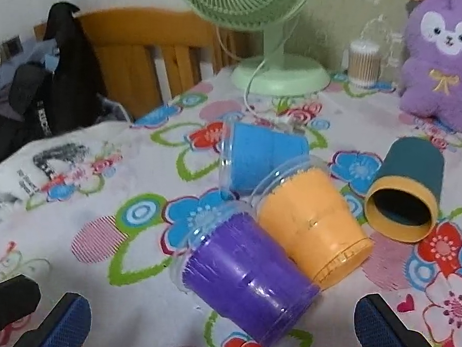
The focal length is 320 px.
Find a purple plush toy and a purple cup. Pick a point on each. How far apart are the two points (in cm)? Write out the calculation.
Purple plush toy: at (446, 34), depth ≈ 31.7 cm
Purple cup: at (231, 263), depth ≈ 18.6 cm
Gap across the image ≈ 41.5 cm
Depth gap = 31.7 − 18.6 = 13.1 cm
Distance = √(gap across the image² + depth gap²) = √(41.5² + 13.1²) = 43.5 cm
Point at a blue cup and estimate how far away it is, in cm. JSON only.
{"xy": [254, 151], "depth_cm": 29.1}
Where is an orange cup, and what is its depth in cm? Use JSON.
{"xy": [297, 205], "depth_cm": 21.6}
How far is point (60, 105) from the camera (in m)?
0.815
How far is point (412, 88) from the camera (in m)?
0.388
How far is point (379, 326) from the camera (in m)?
0.090
